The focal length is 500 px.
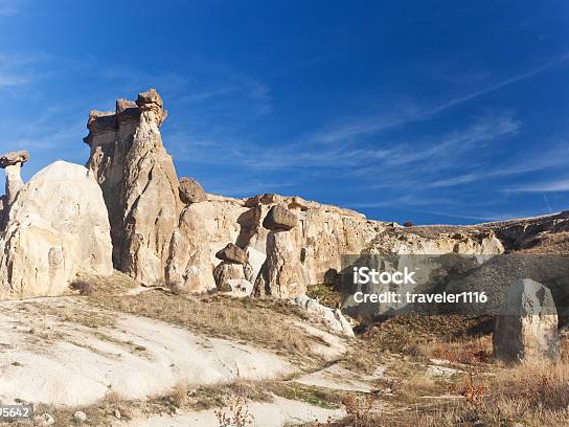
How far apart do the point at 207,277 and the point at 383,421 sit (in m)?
21.4

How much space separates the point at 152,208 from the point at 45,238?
1506 cm

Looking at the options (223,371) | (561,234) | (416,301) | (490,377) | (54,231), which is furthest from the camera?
(561,234)

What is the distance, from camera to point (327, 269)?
43.8 metres

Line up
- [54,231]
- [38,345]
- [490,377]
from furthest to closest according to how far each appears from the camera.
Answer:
[54,231] → [490,377] → [38,345]

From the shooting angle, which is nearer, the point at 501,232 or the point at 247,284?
the point at 247,284

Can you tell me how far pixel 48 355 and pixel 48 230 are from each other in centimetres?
975

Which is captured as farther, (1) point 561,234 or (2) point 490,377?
(1) point 561,234

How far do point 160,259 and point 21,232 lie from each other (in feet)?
49.9

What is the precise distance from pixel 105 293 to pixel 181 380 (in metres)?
9.92

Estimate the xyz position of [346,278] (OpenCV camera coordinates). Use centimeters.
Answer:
(480, 505, 3889)

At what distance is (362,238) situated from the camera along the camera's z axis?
49454 millimetres

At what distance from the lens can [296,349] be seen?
48.7 feet

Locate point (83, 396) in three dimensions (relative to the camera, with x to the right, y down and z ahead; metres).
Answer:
(-3.01, 2.73, 7.53)

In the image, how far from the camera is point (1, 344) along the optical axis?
8.82 meters

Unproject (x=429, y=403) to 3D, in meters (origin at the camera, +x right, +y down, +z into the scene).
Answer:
(2.81, 3.69, 9.79)

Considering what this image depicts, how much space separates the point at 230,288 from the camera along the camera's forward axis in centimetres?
2243

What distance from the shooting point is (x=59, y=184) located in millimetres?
24383

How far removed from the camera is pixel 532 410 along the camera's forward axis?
21.8 feet

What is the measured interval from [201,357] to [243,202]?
32.6m

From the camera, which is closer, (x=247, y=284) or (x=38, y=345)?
(x=38, y=345)

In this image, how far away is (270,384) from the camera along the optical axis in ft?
33.7

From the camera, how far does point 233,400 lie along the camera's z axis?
28.7 ft
